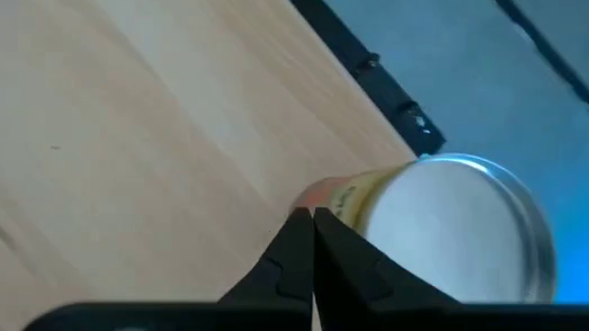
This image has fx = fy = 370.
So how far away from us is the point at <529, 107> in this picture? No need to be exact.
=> Approximately 150cm
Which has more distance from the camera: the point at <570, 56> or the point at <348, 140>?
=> The point at <570, 56>
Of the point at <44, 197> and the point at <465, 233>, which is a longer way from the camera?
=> The point at <44, 197>
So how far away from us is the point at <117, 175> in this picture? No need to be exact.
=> Approximately 18cm
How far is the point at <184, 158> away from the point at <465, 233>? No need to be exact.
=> Approximately 14cm
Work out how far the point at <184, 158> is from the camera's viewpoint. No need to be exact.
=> Approximately 19cm
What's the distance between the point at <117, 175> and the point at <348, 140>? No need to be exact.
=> Approximately 13cm
